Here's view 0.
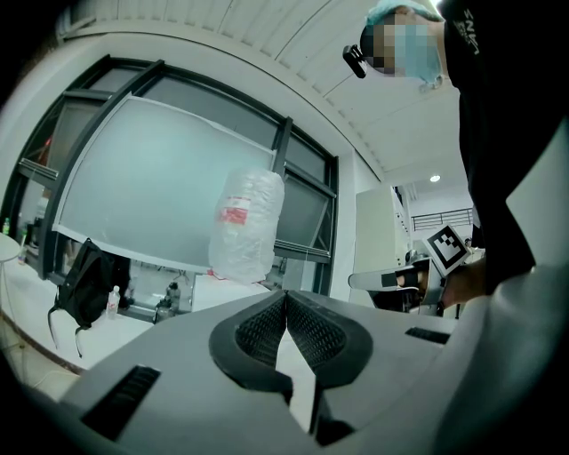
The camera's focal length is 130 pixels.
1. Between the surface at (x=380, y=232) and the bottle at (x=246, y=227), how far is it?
~1435 mm
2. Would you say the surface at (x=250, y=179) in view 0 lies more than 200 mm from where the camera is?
Yep
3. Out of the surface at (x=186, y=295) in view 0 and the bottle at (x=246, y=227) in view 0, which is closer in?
The bottle at (x=246, y=227) in view 0
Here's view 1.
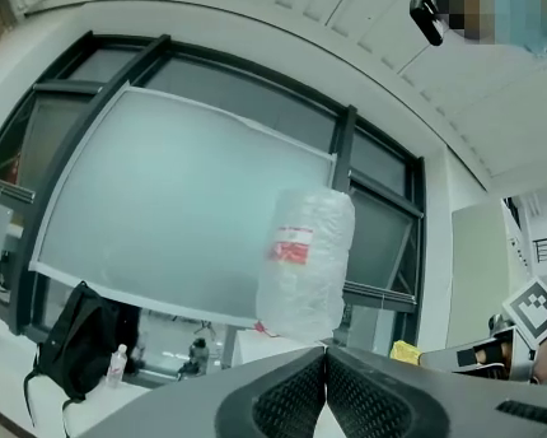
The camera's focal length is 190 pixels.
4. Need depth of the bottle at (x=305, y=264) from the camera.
~502 mm
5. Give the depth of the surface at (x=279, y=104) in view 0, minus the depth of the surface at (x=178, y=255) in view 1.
304 mm
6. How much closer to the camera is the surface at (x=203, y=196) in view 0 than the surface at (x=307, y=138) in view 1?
658 mm
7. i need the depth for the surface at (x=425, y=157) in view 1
~1816 mm
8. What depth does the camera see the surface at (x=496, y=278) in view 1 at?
~698 mm
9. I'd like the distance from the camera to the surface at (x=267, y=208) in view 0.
~539 mm
